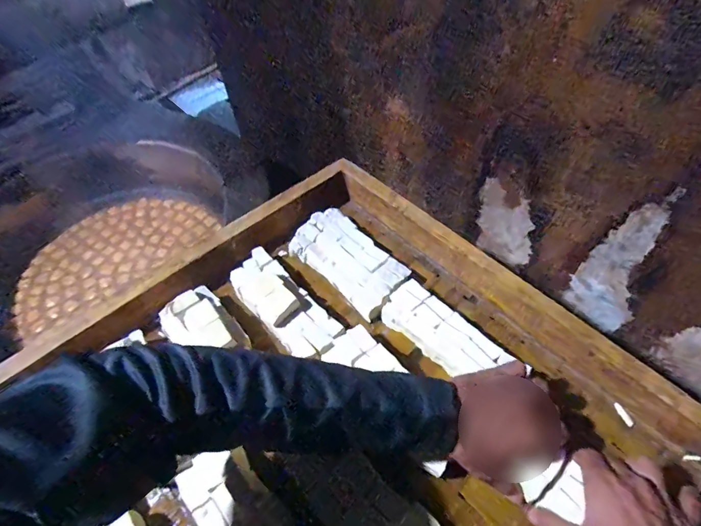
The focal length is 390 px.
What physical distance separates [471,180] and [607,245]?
11.76 inches

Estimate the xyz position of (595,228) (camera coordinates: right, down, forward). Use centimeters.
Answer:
(43.1, -6.1, 67.8)

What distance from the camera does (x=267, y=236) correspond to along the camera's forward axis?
0.56 meters

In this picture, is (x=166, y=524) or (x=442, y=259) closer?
(x=166, y=524)

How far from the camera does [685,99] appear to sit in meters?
0.49

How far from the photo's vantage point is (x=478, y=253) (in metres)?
0.48

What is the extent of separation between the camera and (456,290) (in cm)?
50.9

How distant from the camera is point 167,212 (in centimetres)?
144.8

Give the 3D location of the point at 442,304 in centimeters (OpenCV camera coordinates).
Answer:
(11.1, 5.0, 46.6)

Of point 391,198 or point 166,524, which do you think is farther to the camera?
point 391,198

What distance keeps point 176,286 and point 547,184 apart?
0.66 metres

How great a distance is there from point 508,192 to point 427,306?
448mm

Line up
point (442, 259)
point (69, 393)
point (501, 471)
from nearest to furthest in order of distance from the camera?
point (69, 393)
point (501, 471)
point (442, 259)

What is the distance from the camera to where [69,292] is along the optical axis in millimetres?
1339

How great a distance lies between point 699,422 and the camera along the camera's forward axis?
1.158 ft

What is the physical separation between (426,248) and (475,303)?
9.9 centimetres

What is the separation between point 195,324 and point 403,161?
2.202 feet

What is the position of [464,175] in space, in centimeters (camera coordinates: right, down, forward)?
(25.6, -19.7, 86.8)

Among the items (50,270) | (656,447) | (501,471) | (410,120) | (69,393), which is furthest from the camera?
(50,270)

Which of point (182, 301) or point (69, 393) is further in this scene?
point (182, 301)

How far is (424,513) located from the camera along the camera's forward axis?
0.36m

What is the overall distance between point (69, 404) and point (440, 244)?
0.42 metres

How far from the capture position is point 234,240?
0.53 metres
